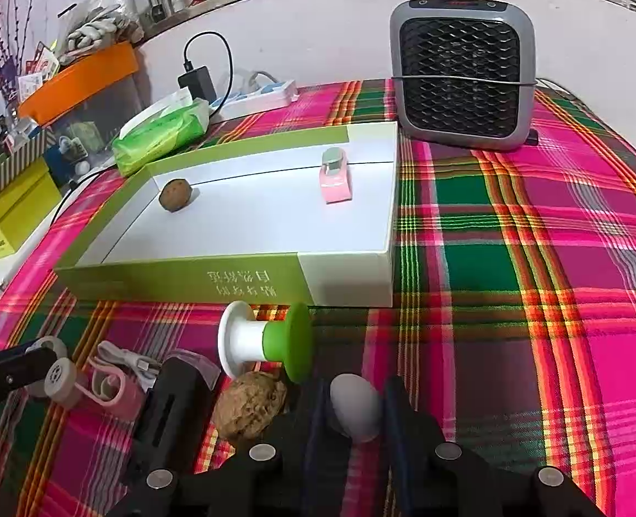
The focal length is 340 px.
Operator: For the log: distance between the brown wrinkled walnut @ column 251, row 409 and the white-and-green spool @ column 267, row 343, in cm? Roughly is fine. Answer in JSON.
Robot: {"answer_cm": 3}
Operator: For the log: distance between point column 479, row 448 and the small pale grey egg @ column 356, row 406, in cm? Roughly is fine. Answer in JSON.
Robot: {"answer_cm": 5}
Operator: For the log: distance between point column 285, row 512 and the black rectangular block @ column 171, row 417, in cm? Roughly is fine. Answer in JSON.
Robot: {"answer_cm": 8}
